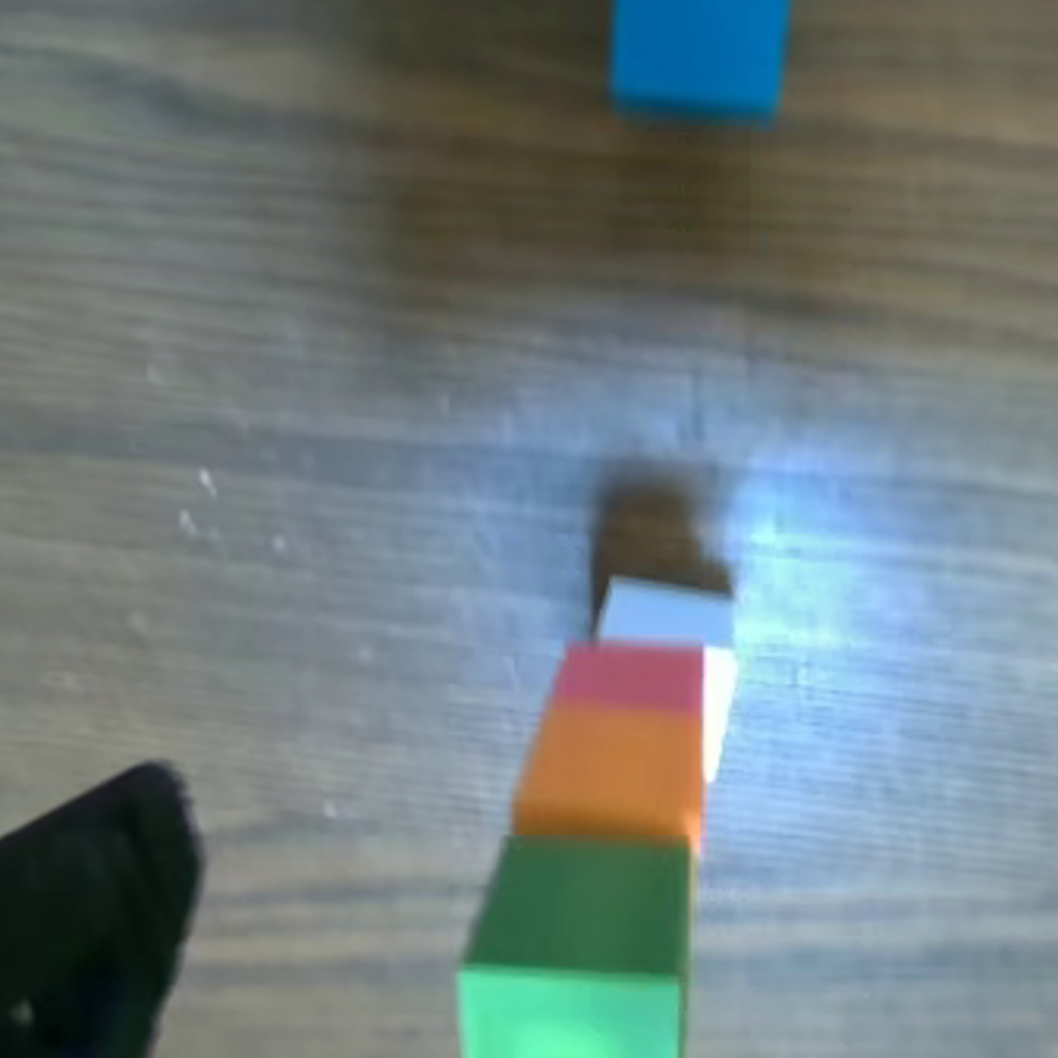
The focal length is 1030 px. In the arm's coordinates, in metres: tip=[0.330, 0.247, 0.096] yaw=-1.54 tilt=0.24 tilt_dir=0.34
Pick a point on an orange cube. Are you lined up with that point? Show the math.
Orange cube: at (610, 783)
Spot straight below the gripper: (696, 511)
Gap right in the picture ≈ -0.009 m
Gap up in the picture ≈ -0.021 m
Picture right, in the arm's axes = (cos(yaw), sin(yaw)) = (cos(-1.54), sin(-1.54)) = (0.031, -1.000)
Picture up, in the arm's axes = (-sin(yaw), cos(yaw)) = (1.000, 0.031)
Move = gap right × picture right + gap up × picture up = -0.009 × (0.031, -1.000) + (-0.021) × (1.000, 0.031) = (-0.021, 0.008) m
New position = tip + move = (0.330, 0.247) + (-0.021, 0.008) = (0.309, 0.255) m
Distance to move = √((-0.021)² + 0.008²) = 0.022 m
Lined up (within 0.02 m)? 0.022 ≥ 0.02, so no
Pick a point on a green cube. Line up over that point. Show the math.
Green cube: at (576, 965)
Spot straight below the gripper: (696, 511)
Gap right in the picture ≈ -0.009 m
Gap up in the picture ≈ -0.027 m
Picture right, in the arm's axes = (cos(yaw), sin(yaw)) = (cos(-1.54), sin(-1.54)) = (0.031, -1.000)
Picture up, in the arm's axes = (-sin(yaw), cos(yaw)) = (1.000, 0.031)
Move = gap right × picture right + gap up × picture up = -0.009 × (0.031, -1.000) + (-0.027) × (1.000, 0.031) = (-0.027, 0.008) m
New position = tip + move = (0.330, 0.247) + (-0.027, 0.008) = (0.303, 0.255) m
Distance to move = √((-0.027)² + 0.008²) = 0.028 m
Lined up already (within 0.02 m)? 0.028 ≥ 0.02, so no
